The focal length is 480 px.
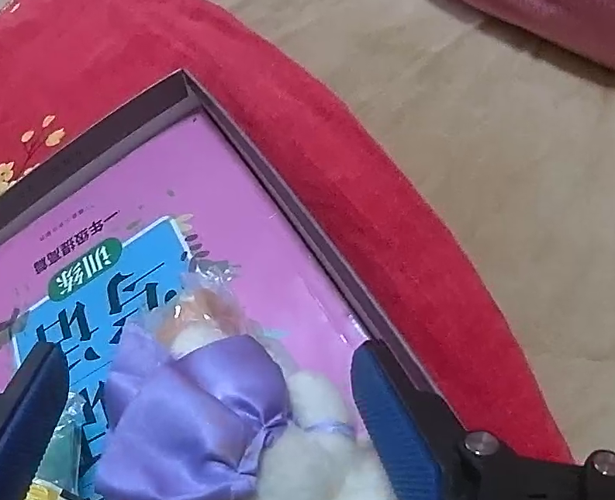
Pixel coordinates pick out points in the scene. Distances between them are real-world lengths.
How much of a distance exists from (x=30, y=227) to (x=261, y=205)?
5.95 inches

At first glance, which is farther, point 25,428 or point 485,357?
point 485,357

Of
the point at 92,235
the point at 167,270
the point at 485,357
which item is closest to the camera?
the point at 485,357

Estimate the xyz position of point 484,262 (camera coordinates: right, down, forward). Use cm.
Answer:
(7.6, 0.6, 19.3)

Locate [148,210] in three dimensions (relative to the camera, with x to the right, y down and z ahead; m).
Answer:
(-0.085, -0.021, 0.244)

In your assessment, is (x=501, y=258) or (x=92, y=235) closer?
(x=501, y=258)

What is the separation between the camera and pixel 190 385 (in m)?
0.112

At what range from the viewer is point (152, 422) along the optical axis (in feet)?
0.340

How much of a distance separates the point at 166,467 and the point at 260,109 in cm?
20.0

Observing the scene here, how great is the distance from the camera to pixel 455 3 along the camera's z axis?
0.273 meters

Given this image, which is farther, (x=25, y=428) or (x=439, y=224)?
(x=439, y=224)

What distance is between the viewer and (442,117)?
0.764ft

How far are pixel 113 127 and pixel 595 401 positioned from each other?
280mm

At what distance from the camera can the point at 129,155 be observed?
265 mm

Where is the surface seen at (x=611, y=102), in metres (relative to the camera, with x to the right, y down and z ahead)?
(0.172, -0.075, 0.214)

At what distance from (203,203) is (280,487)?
0.533ft

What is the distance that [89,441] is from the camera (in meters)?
0.186

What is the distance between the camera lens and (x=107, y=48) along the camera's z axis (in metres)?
0.346

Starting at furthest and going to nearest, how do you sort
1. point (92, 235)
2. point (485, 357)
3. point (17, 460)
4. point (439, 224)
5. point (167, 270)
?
point (92, 235) > point (167, 270) > point (439, 224) > point (485, 357) > point (17, 460)

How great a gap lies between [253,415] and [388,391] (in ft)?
0.116

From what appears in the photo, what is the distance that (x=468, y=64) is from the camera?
0.246m

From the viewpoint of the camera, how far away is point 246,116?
0.829 ft

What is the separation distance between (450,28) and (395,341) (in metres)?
0.206
